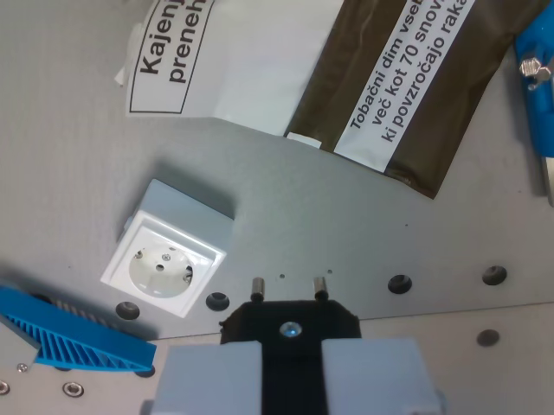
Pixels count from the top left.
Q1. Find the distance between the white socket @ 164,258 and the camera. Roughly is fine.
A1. 14 in.

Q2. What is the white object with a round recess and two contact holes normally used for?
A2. It is normally used for connecting electrical devices to the mains supply.

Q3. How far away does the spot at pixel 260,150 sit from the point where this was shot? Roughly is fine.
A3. 14 in.

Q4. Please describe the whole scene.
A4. A grey surface with a row of round holes near its lower edge holds a white electrical socket box and a brown and white packet printed with health warnings about smoking. A blue object with a row of ribs lies at the lower left, and part of another blue object with metal parts is visible at the upper right. The black and pale grey parts of a gripper extend into view from the bottom.

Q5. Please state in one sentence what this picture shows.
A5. The picture shows a grey work surface seen from above, with several items lying on it and a gripper visible at the bottom edge.

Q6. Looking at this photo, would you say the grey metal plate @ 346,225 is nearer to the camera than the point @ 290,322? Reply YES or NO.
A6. NO.

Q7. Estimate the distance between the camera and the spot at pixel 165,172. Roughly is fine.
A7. 14 in.

